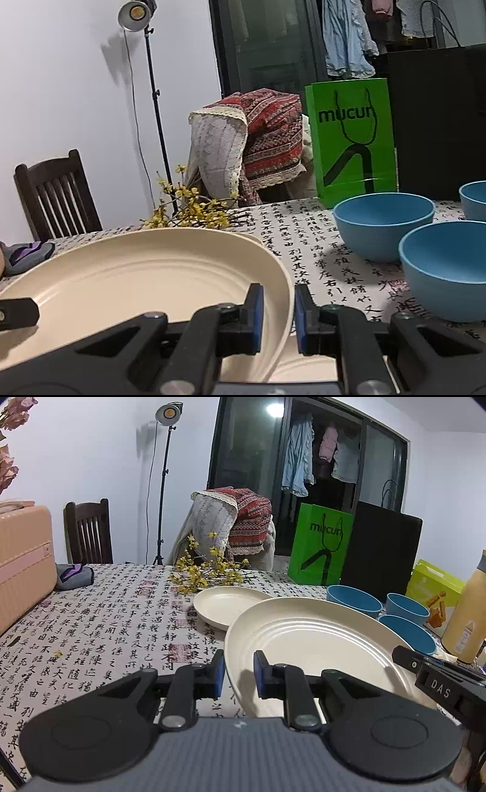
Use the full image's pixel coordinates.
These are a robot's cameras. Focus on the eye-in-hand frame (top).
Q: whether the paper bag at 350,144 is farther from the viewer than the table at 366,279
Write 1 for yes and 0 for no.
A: 1
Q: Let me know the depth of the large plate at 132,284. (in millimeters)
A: I'd estimate 207 mm.
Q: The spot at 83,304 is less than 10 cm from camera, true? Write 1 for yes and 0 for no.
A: 0
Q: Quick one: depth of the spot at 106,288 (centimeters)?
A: Roughly 20.5 cm from the viewpoint.
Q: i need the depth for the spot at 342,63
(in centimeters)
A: Maybe 266.1 cm.
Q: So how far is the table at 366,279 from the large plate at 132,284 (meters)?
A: That's roughly 0.323 m.
